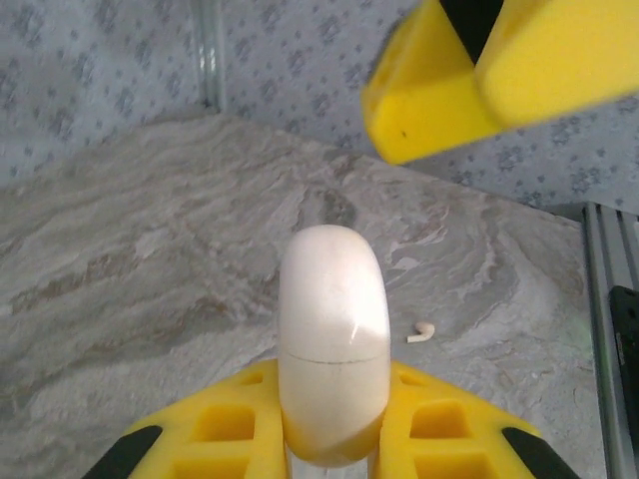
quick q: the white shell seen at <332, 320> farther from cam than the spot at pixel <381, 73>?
no
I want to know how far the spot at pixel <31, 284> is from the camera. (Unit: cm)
37.6 cm
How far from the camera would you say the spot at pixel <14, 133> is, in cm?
51.3 cm
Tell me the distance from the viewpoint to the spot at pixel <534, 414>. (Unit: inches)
12.8 in
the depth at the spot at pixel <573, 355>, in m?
0.379 m
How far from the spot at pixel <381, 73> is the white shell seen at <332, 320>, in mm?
105 mm
